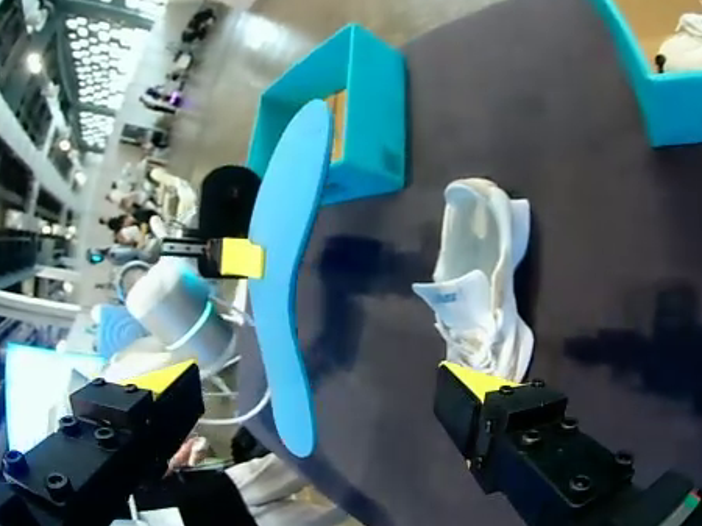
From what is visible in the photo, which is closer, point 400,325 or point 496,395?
point 496,395

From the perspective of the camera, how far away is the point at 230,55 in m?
4.554

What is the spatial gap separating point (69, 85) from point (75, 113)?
79.3 centimetres

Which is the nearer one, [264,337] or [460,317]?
[264,337]

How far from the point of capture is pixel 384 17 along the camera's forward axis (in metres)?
1.844

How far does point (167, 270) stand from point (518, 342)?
462 millimetres

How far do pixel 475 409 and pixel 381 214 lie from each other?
0.518 m

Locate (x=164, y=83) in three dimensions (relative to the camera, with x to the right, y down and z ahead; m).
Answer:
(-4.230, -4.145, 5.860)

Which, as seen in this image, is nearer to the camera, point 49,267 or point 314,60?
point 314,60

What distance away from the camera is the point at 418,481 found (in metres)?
0.436

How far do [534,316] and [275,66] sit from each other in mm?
3709

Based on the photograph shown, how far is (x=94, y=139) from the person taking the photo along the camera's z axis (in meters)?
5.554

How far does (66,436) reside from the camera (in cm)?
4.6

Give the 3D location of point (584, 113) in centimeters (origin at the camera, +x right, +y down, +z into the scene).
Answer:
(31.3, -18.9, 31.9)

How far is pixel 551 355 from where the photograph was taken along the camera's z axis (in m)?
0.336

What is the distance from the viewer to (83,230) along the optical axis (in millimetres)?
5523

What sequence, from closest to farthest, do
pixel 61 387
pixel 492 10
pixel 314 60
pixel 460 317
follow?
pixel 460 317, pixel 492 10, pixel 314 60, pixel 61 387

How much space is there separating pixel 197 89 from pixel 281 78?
21.084ft

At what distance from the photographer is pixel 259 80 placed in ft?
11.208

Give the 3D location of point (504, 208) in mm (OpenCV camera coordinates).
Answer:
(171, -58, 332)

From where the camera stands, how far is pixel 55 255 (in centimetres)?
498.6

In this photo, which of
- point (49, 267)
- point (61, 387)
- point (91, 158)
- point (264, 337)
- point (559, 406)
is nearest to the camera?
point (559, 406)

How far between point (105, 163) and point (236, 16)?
14.168ft
